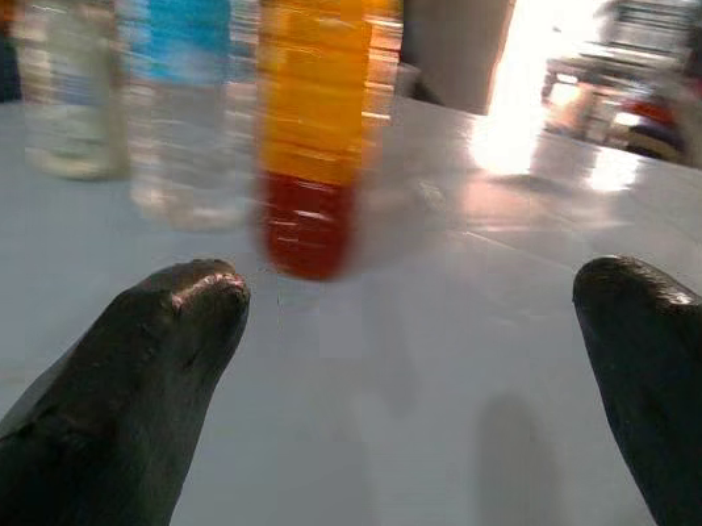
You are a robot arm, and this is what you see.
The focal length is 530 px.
Estimate how far the surface at (266,104) lies from the surface at (377,422) in the physical scene. I need it in millimetres. No need to be exact.

144mm.

From where this photo was taken, how far away is the surface at (266,104) in millimetres? No need to be exact.

238mm.

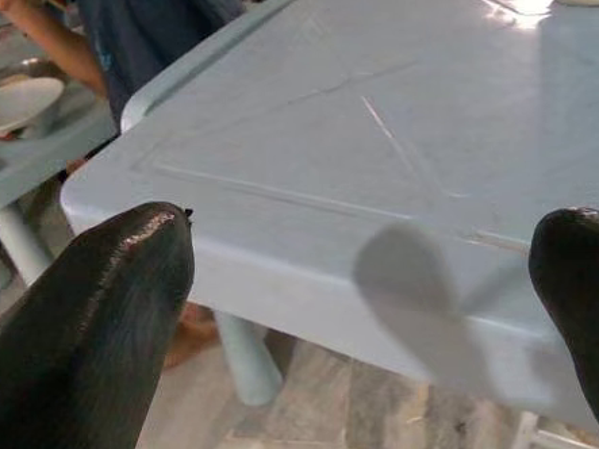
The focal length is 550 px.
Estimate how far the surface at (321,295) lies from the surface at (557,286) in the physical scene. I need it in millimetres. No need to be exact.

97mm.

From where this photo was taken, how far away is the surface at (288,383) in millimetres? No need to be exact.

1029mm.

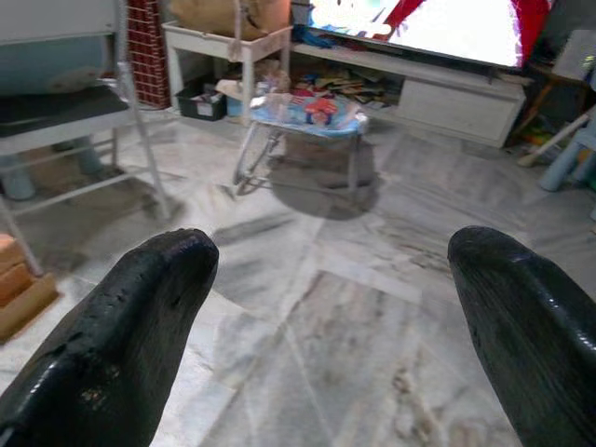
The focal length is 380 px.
Estimate how far the surface at (231,339) lies from the surface at (85,26) in the physical scene. I need it in millimetres. No need to be exact.

831mm.

From where this photo was taken, how far away is the surface at (423,416) in millimetres? No need to be exact.

845mm.

